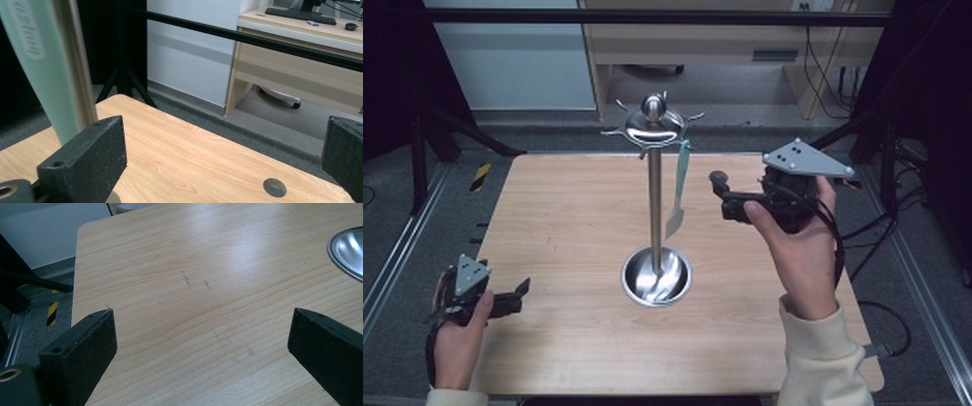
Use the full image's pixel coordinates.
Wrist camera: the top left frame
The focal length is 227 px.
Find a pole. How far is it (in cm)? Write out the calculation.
Position in the image: (75, 53)
Opposite edges: (22, 67), (83, 44)
Size in pixels = √((83 − 22)² + (67 − 44)²) = 65 px
Physical size ≈ 2.5 cm
Distance = focal length × physical size / size in pixels = 227 × 2.5 / 65 = 8.7 cm
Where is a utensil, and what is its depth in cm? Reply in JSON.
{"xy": [35, 64], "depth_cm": 8.9}
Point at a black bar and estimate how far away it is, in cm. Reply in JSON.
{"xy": [274, 44], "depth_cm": 101.2}
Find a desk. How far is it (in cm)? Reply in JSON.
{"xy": [328, 28], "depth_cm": 126.1}
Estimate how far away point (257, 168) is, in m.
0.524
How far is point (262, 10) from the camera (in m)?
1.534
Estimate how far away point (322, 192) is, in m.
0.484
